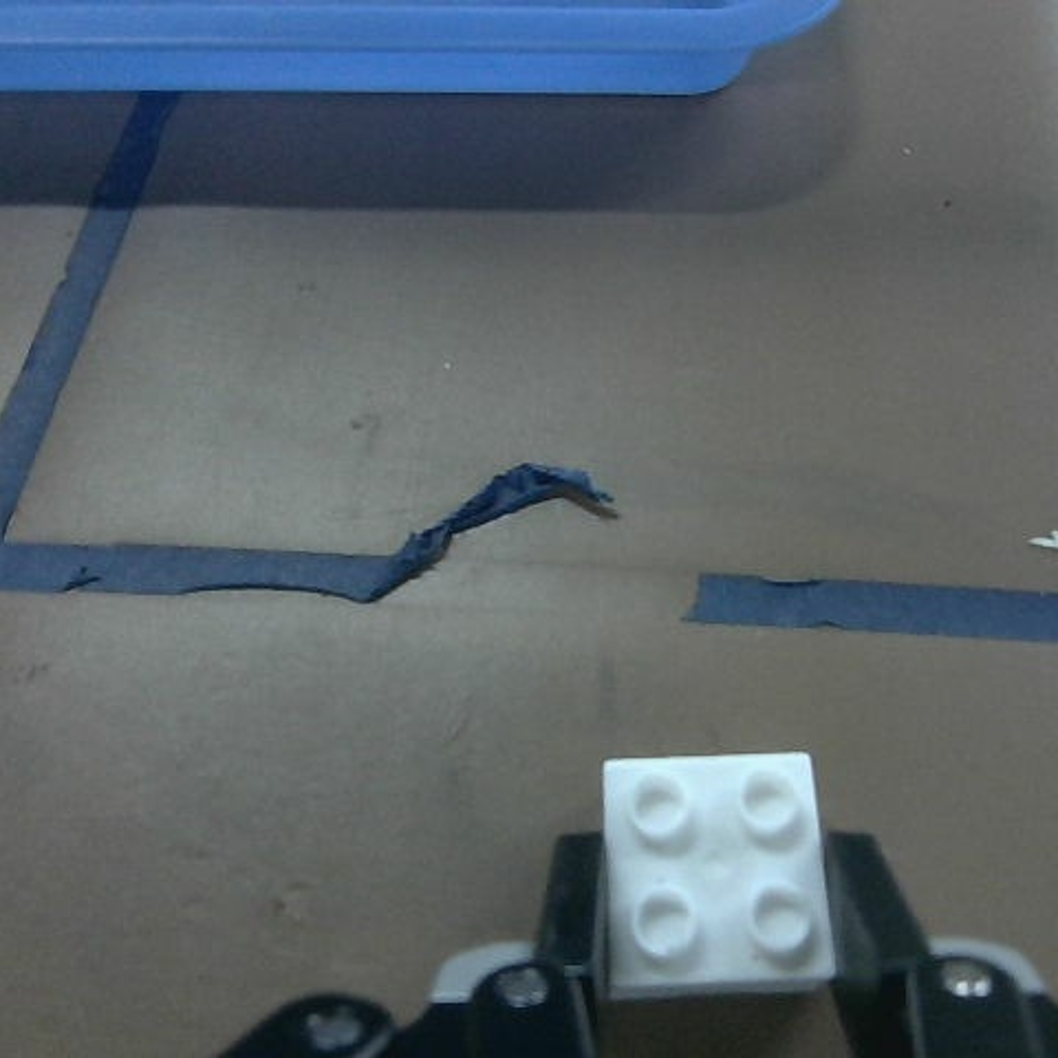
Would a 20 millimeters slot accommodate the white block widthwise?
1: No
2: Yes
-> 1: No
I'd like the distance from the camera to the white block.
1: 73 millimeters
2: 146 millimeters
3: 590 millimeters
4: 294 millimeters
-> 2: 146 millimeters
